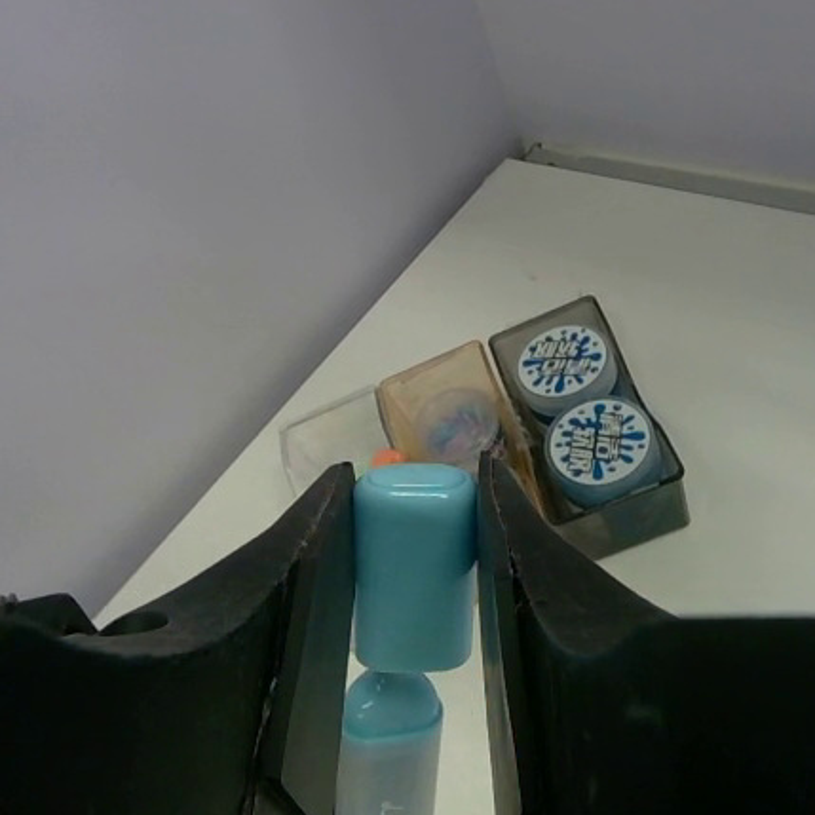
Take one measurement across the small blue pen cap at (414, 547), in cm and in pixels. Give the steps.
Real size: about 3.8 cm
Edge pixels: (414, 464), (416, 671)
Size in pixels = sqrt((416 - 414)^2 + (671 - 464)^2) = 207 px
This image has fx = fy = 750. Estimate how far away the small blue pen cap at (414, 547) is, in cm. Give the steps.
Distance from the camera = focal length * real size / size in pixels = 750 * 3.8 / 207 = 13.8 cm
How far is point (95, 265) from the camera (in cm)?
53.4
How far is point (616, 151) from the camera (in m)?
0.729
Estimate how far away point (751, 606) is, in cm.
41.7
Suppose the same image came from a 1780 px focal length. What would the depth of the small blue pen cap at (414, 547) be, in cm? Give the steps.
Distance from the camera = focal length * real size / size in pixels = 1780 * 3.8 / 207 = 32.7 cm
